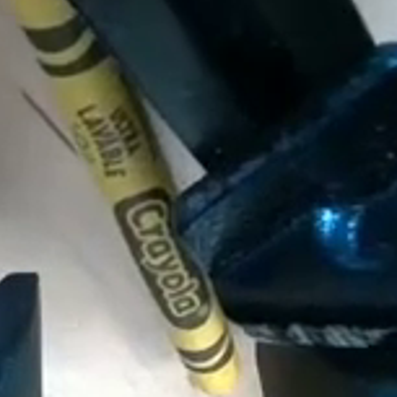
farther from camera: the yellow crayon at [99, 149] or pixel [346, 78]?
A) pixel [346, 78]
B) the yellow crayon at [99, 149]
B
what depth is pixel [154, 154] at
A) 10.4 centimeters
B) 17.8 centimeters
A
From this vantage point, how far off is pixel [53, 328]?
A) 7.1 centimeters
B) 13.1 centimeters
B
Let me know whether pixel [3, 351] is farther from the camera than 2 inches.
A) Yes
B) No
A
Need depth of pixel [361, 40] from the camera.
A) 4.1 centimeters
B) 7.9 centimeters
B
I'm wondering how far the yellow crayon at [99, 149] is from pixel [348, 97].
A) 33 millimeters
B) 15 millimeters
A
